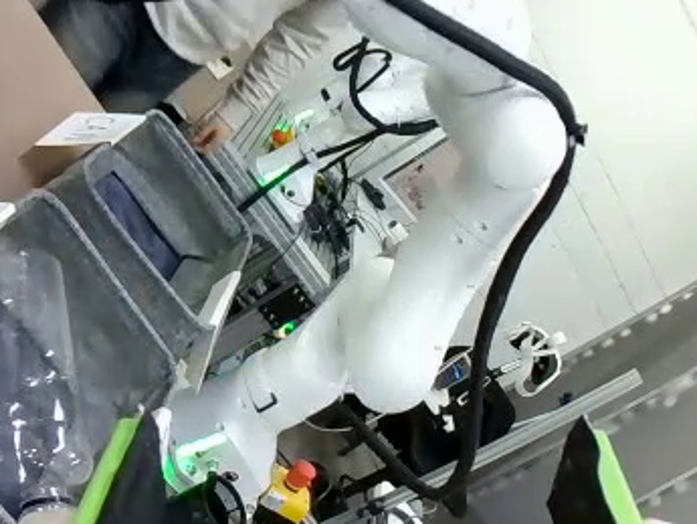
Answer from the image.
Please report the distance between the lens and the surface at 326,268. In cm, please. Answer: 221.4cm
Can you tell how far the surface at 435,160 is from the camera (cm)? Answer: 290.4cm
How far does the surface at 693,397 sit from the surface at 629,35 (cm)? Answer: 170.0cm
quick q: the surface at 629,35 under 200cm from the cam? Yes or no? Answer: no
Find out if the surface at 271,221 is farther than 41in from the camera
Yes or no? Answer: yes
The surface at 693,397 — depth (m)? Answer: 3.198m
